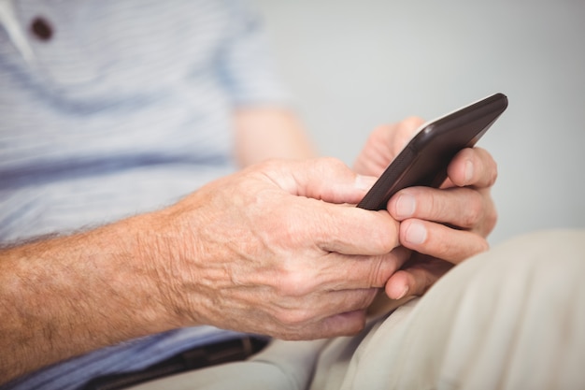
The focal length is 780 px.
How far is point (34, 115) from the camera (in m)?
0.614
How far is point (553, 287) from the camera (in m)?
0.392
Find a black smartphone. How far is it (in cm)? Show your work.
Location: (434, 150)
Edge pixels: (357, 206), (505, 95)
Apparent size = √((505 - 357)² + (206 - 95)²) = 185 px
Physical size ≈ 10.5 cm
Depth = focal length × physical size / apparent size = 780 × 10.5 / 185 = 44.3 cm
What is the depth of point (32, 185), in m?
0.602
